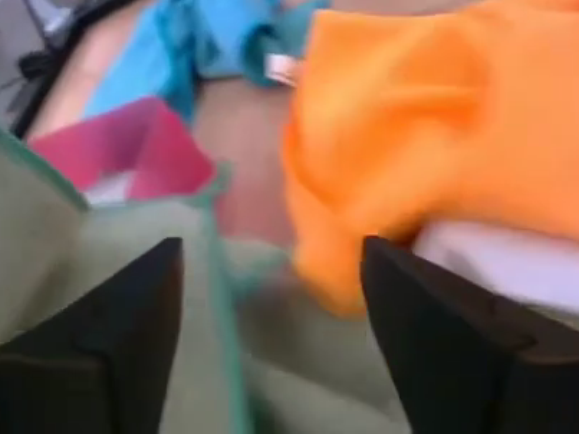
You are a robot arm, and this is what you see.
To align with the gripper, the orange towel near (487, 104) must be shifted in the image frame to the left.
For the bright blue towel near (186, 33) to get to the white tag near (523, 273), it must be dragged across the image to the right.
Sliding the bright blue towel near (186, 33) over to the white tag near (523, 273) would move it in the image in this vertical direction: down.
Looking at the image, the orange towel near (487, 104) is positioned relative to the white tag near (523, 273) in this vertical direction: up.
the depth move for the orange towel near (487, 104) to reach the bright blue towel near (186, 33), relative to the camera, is farther
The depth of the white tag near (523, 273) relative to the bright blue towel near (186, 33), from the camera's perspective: closer.
